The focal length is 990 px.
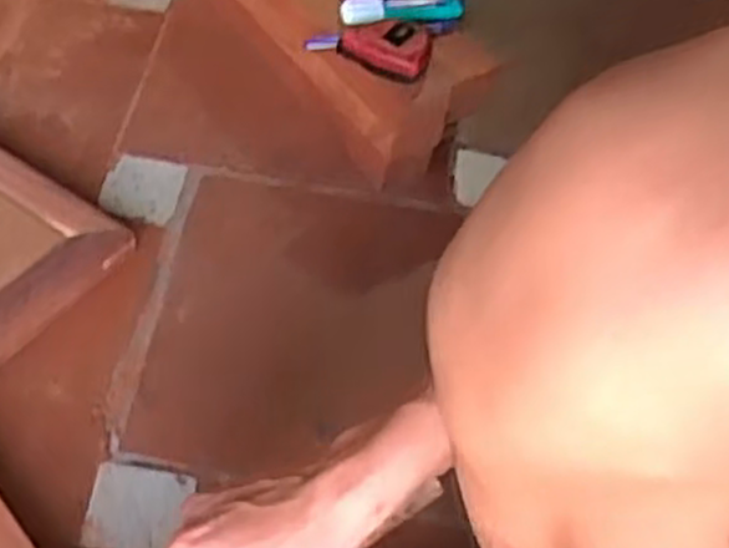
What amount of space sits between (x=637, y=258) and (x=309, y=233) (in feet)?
2.152

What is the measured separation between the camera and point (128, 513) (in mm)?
656

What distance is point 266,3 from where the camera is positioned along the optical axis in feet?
3.154

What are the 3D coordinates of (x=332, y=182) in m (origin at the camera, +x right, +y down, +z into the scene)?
(-0.031, -0.082, 0.893)

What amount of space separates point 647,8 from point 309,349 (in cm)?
68.1

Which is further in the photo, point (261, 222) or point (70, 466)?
point (261, 222)

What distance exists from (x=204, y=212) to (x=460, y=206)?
0.226 m

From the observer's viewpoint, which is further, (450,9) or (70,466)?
(450,9)

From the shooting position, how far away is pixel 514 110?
97.8 cm

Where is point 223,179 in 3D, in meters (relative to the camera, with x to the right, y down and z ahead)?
(-0.128, -0.084, 0.880)

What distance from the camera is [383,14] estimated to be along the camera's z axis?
889 millimetres

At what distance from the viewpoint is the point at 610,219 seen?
0.205 m

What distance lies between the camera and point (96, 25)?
3.305 feet

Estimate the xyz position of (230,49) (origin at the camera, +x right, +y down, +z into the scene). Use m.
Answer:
(-0.133, -0.220, 0.965)

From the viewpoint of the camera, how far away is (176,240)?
81.6 cm

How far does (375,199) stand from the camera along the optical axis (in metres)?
0.887

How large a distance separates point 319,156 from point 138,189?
0.166 m

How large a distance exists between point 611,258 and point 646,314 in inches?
0.50

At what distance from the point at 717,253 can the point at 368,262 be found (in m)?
0.644

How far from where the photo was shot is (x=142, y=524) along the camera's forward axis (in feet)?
2.139
